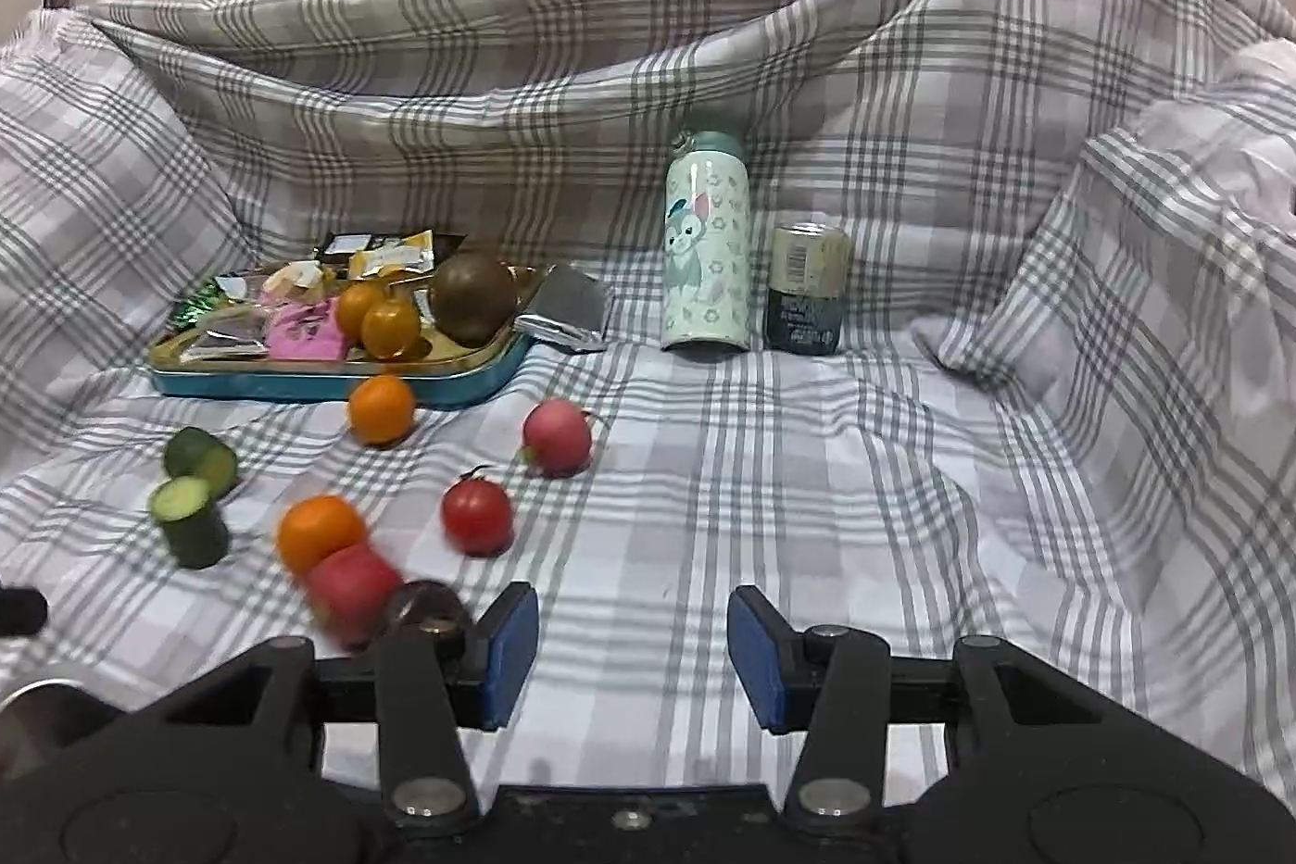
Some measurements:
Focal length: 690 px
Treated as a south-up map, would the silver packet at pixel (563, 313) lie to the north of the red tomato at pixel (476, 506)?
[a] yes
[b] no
b
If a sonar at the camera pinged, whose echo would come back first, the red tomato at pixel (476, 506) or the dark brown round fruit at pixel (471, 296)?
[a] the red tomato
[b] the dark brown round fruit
a
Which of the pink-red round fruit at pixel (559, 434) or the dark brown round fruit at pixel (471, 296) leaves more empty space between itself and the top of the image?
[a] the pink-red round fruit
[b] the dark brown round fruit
a
